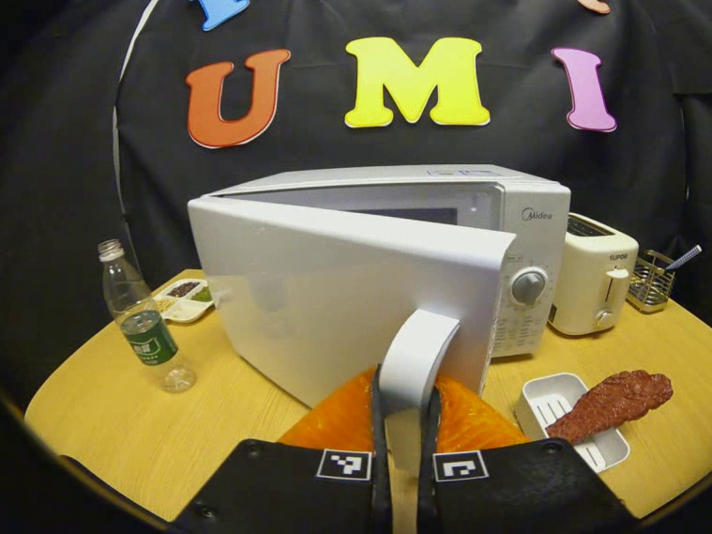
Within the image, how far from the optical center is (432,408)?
97 millimetres

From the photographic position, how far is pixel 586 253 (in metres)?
0.284

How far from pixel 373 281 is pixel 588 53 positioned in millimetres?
916

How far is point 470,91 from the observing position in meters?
0.553

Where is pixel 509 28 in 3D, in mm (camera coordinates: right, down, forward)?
(355, -694, 450)

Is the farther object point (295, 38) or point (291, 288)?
point (295, 38)

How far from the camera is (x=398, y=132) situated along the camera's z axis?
620 mm

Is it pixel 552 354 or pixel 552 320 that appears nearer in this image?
pixel 552 354

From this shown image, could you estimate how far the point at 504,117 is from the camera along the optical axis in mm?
558

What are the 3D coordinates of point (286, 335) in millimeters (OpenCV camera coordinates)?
(-54, 59, 221)

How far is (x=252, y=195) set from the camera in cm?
28.6

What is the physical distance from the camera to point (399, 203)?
0.278 m

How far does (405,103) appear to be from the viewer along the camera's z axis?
0.592 metres

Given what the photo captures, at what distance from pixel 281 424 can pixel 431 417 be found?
250 mm

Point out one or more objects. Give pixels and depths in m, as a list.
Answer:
- door handle (414, 355): 0.110 m

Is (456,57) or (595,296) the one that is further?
(456,57)

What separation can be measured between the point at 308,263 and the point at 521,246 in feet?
0.667

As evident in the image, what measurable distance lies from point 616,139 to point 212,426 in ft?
3.414
